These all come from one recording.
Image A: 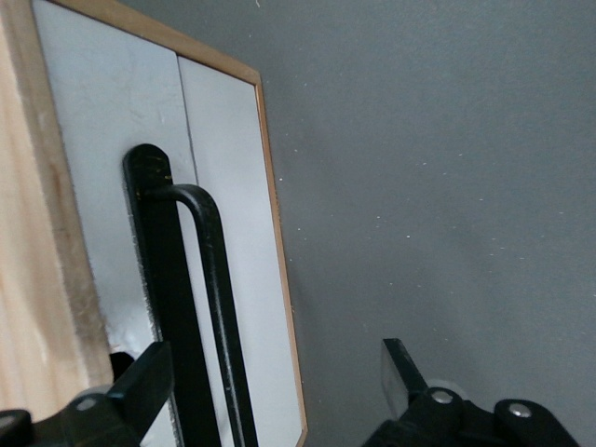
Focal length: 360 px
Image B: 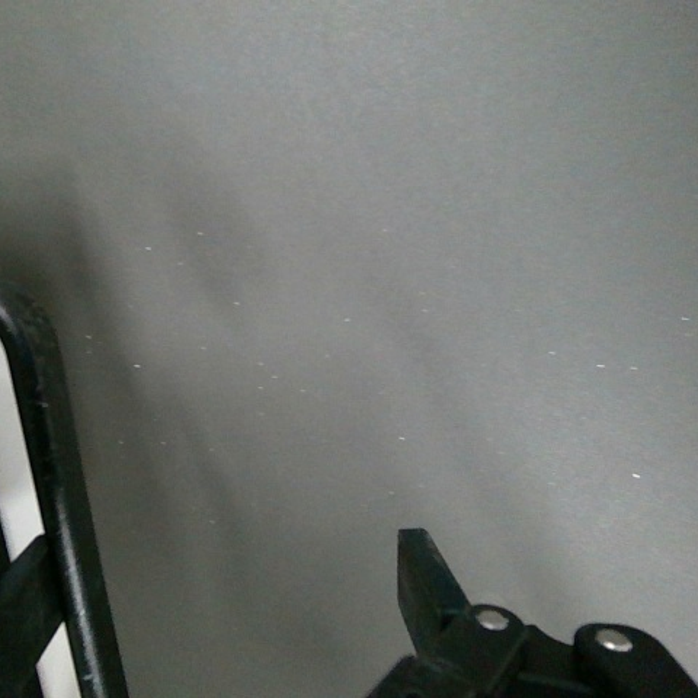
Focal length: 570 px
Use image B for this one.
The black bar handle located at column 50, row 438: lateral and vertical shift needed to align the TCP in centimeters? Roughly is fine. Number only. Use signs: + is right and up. (-4, +5)
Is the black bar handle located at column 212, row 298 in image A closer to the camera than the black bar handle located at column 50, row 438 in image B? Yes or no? no
